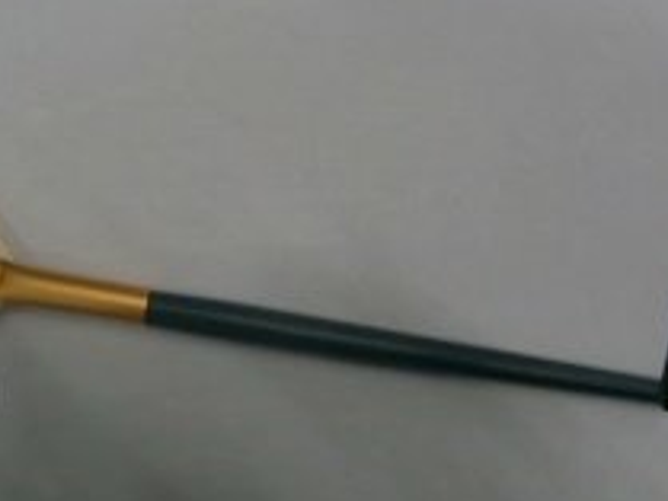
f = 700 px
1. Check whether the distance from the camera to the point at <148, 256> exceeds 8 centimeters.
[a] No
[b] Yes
b
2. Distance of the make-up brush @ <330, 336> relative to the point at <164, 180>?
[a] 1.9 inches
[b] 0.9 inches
a
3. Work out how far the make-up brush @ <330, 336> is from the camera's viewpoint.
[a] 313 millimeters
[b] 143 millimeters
b
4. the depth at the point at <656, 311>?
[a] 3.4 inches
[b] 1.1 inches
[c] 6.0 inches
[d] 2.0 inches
c
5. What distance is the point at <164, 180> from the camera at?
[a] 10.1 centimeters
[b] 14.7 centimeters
b
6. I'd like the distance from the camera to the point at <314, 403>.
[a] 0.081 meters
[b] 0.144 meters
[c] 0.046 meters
b
